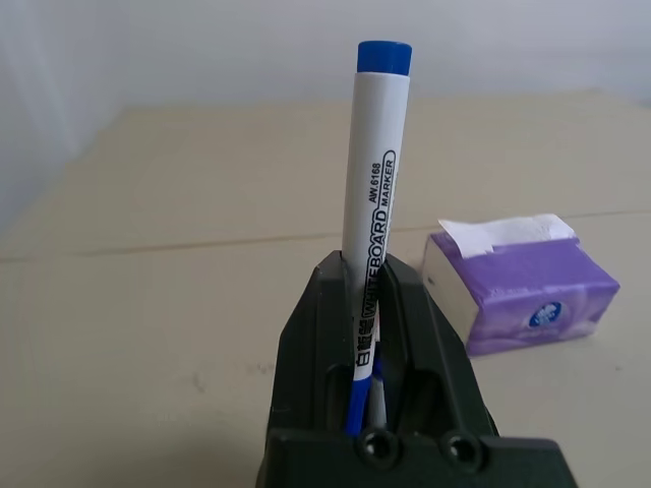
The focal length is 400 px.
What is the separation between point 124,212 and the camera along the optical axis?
1.575ft

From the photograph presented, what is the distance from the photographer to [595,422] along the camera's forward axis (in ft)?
0.892

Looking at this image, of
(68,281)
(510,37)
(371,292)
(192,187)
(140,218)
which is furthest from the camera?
(510,37)

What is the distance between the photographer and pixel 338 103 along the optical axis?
858mm

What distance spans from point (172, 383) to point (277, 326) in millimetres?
91

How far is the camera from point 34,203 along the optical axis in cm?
49.5

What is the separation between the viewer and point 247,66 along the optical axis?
2.987ft

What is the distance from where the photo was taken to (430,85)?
0.990 metres

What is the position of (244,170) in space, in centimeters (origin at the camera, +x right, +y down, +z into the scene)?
(-11.7, -11.0, 58.2)

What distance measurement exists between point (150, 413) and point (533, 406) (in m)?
0.267

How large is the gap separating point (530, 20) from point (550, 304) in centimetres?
93.8

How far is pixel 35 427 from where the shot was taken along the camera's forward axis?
0.854 ft

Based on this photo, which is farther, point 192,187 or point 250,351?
point 192,187

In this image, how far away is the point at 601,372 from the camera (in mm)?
305

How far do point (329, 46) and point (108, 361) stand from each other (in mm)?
839

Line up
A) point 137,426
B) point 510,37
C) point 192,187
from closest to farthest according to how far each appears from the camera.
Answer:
1. point 137,426
2. point 192,187
3. point 510,37

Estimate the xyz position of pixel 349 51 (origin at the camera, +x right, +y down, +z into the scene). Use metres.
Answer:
(0.057, -0.453, 0.926)

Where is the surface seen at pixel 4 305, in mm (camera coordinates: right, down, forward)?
(-282, 52, 349)

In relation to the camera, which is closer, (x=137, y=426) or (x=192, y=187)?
(x=137, y=426)

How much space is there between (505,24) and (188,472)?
1.096 metres

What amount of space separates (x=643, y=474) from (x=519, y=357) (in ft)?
0.317

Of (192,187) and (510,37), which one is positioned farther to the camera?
(510,37)

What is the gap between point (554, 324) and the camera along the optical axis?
0.307 metres
